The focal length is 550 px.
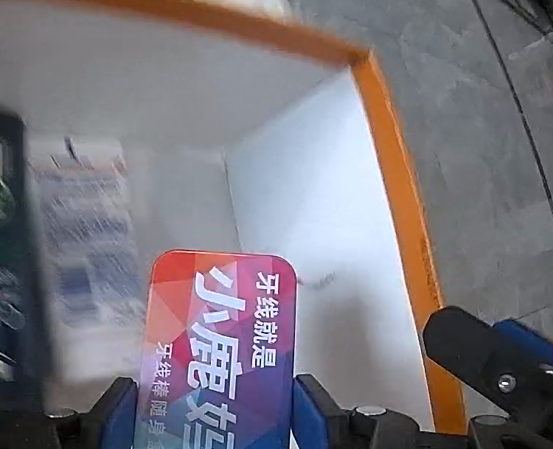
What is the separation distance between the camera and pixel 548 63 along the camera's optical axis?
2.611 metres

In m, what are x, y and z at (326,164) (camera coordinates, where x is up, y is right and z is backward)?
(0.028, 0.023, -0.253)

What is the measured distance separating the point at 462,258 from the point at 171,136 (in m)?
1.171

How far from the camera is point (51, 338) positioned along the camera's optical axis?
19.3 cm

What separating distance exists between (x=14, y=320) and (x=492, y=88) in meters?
1.949

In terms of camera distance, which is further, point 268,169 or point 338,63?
point 268,169

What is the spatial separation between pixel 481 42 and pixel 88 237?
2.050 meters

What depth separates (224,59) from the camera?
0.700 ft

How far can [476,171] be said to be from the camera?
4.958ft

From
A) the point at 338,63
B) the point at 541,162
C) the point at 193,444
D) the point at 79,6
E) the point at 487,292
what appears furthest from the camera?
the point at 541,162

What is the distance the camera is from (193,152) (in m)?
0.296

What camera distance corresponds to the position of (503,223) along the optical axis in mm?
1542

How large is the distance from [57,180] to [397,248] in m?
0.150

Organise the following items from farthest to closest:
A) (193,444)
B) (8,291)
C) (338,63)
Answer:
(338,63)
(8,291)
(193,444)

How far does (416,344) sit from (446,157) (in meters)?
1.270

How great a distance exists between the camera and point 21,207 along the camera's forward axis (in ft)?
0.644

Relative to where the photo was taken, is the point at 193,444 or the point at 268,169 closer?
the point at 193,444

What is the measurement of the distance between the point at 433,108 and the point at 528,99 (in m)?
0.950

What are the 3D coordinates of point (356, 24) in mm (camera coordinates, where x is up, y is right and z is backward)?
(503, 208, -1320)

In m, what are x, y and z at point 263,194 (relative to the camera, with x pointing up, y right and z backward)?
(0.016, -0.007, -0.285)

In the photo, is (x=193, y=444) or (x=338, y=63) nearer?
(x=193, y=444)

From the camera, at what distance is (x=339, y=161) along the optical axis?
247 mm

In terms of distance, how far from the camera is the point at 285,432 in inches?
5.40
